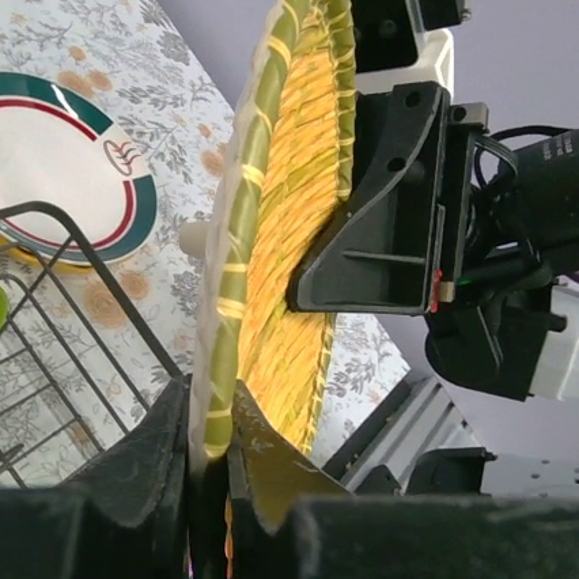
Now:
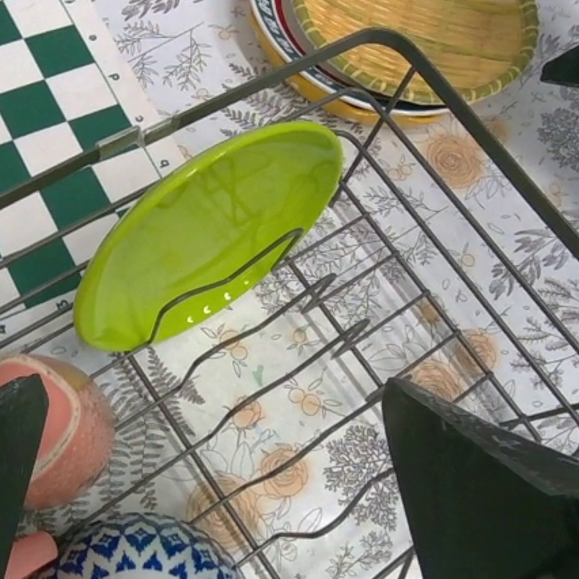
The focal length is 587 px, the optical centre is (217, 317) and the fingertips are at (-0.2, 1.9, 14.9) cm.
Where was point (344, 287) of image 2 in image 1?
[6, 411]
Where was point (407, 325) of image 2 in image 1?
[61, 445]
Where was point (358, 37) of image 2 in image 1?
[27, 207]
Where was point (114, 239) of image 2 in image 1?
out of view
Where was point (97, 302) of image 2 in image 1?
out of view
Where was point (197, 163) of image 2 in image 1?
out of view
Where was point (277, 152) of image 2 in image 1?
out of view
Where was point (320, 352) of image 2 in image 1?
out of view
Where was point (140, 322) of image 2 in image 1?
out of view
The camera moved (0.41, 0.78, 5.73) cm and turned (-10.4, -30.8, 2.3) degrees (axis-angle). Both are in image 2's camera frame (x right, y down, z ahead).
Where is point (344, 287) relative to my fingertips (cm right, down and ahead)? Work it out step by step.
Match in image 1: (6, 411)
Lens distortion: small, but the point shifts too little to triangulate reliably
Estimated depth ~ 35.9 cm
Right of the camera = (x - centre x) * depth / focal length = (344 - 217) * 35.9 / 587 = 7.8 cm
Down from the camera = (y - centre y) * depth / focal length = (287 - 317) * 35.9 / 587 = -1.8 cm
Offset = (right, down, depth) - fingertips = (7.8, -1.8, 35.9) - (-0.2, 1.9, 14.9) = (8.0, -3.7, 21.0) cm
If I closed now, would that point be between the fingertips? no
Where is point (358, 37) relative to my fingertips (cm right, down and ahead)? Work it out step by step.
Match in image 1: (27, 207)
Lens distortion: small
Corrected for the turn = (27, 207) rotated by (10.4, 30.8, -2.3) degrees = (344, 95)
Disparity in y = 95 - 37 = 58 px
Pixels from centre = 95 - 317 = -222 px
Depth = (focal length * move down - pixels from centre * move ahead) / disparity = (587 * 0.78 - (-222) * 5.73) / 58 = (457.86 - (-1272.06)) / 58 = 1729.92 / 58 = 29.8 cm
Right of the camera ~ 7.2 cm
Down from the camera ~ -14.4 cm
Offset = (right, down, depth) - fingertips = (7.2, -14.4, 29.8) - (-0.2, 1.9, 14.9) = (7.4, -16.3, 14.9) cm
If I closed now, would that point be between the fingertips? no
